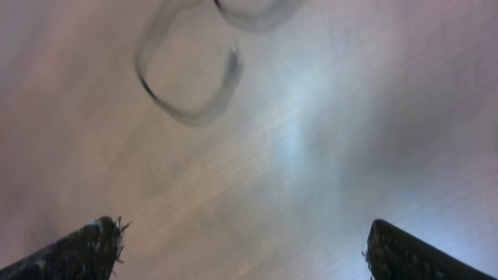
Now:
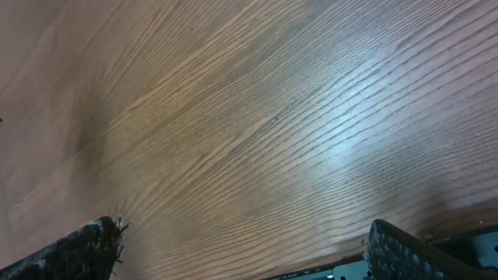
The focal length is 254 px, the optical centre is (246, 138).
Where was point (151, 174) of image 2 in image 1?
out of view
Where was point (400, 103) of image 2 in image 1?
hidden
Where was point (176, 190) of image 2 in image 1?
out of view
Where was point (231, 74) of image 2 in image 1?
[206, 219]
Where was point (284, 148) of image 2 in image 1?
out of view
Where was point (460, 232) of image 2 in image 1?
moved
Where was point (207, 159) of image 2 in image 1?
out of view
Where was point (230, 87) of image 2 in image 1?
[208, 232]
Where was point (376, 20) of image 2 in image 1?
[340, 181]
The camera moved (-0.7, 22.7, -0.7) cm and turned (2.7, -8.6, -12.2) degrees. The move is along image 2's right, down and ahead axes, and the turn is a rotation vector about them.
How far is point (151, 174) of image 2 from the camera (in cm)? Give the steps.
Match in image 1: out of view, so can't triangulate
Estimated depth ≈ 47.2 cm
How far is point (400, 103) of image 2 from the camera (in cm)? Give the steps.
Match in image 1: hidden, so can't triangulate
Estimated depth ≈ 27.4 cm
